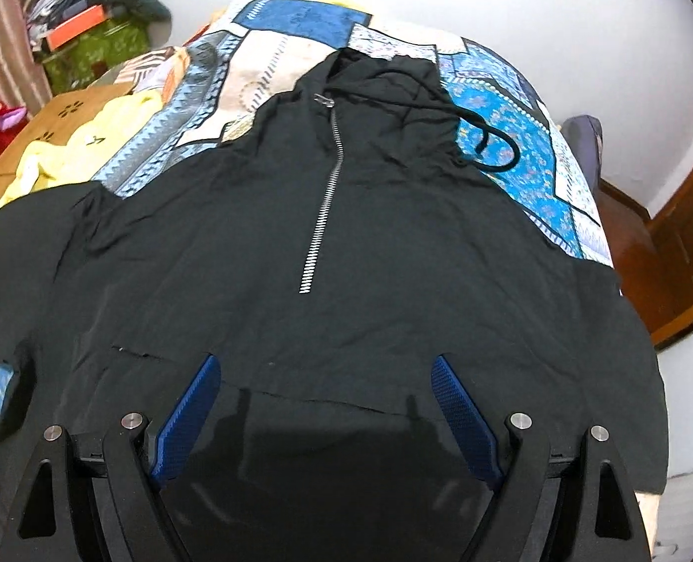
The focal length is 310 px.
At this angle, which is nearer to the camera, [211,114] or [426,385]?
[426,385]

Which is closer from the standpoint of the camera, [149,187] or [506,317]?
[506,317]

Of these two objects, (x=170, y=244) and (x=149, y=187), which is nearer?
(x=170, y=244)

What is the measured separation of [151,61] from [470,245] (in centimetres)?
100.9

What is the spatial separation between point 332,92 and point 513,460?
1.024 feet

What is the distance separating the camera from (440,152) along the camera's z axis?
24.4cm

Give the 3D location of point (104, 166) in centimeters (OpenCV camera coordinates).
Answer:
(-33.0, -15.9, 30.2)

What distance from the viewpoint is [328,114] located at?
26.2 centimetres

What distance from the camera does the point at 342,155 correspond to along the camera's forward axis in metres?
0.248

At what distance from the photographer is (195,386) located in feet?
0.276

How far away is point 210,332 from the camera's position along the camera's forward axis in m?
0.165

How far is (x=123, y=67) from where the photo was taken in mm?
620

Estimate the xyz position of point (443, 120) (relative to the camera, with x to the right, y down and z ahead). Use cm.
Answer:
(9.3, -14.9, 25.0)

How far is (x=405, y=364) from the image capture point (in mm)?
175

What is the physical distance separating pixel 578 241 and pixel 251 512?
0.461 meters

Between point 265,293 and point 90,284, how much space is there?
163 mm

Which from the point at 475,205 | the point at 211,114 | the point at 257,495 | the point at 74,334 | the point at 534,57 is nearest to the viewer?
the point at 257,495

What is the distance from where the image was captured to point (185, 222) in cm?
21.9

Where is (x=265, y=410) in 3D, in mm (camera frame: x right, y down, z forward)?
(-41, 68, 145)

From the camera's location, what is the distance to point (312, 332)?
177 mm

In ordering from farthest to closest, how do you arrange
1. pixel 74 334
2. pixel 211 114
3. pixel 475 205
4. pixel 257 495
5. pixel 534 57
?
pixel 534 57 → pixel 211 114 → pixel 475 205 → pixel 74 334 → pixel 257 495

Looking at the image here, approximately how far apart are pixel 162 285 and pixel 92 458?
152 mm

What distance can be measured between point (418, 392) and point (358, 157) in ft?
0.612
